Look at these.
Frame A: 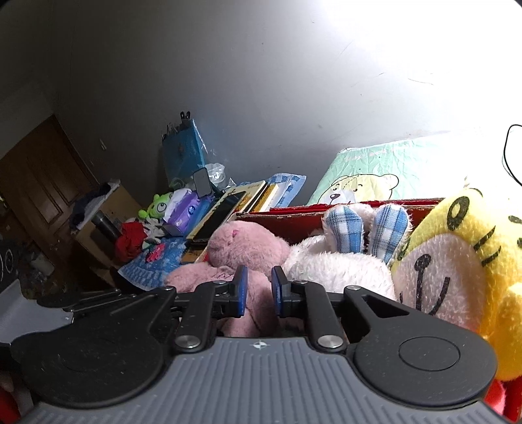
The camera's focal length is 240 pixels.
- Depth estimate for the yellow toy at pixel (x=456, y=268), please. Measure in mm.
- 83mm
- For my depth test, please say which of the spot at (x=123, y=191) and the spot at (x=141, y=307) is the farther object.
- the spot at (x=123, y=191)
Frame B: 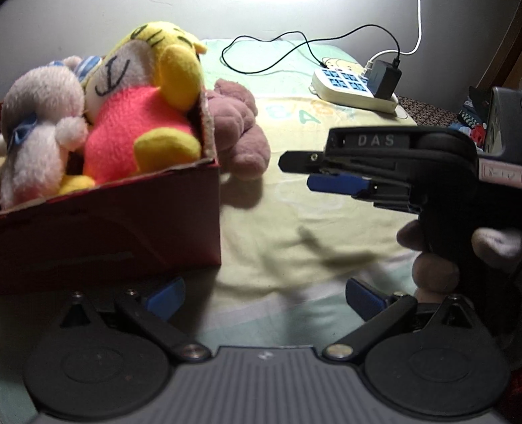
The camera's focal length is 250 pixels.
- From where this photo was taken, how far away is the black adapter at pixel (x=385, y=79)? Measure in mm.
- 349mm
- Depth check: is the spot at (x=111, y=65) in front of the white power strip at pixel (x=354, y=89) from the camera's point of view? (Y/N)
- Y
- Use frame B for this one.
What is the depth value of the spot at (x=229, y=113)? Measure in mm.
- 212mm
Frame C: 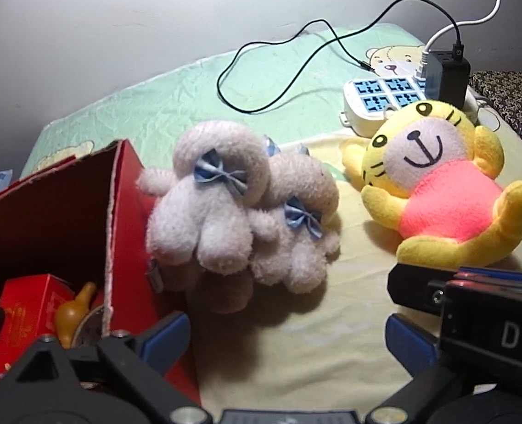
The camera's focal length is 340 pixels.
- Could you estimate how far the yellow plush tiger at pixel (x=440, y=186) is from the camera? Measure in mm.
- 244mm
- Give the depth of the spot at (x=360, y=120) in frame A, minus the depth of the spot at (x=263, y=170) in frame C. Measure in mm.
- 257mm
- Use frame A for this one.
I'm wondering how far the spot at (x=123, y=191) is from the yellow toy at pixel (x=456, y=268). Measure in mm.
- 1238mm
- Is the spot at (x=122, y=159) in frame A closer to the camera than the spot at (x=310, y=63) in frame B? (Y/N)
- N
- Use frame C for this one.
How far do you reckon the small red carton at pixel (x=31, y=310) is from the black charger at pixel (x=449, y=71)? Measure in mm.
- 485mm
